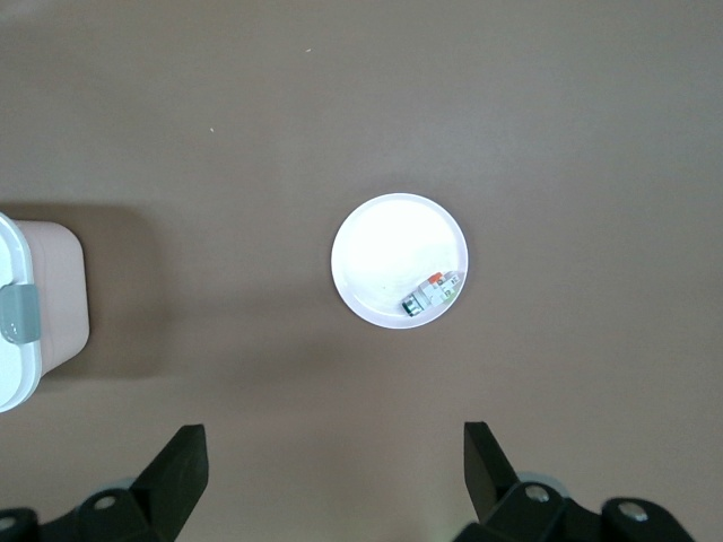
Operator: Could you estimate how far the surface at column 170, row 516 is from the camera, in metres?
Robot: 0.122 metres
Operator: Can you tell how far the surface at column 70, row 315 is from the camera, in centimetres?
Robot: 57.3 centimetres
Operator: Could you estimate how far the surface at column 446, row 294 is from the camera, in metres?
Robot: 0.587 metres
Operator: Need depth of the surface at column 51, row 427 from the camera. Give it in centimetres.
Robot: 65.7 centimetres
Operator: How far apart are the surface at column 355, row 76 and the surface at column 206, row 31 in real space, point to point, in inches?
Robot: 8.2 inches
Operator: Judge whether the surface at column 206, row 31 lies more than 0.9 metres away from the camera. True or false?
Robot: False
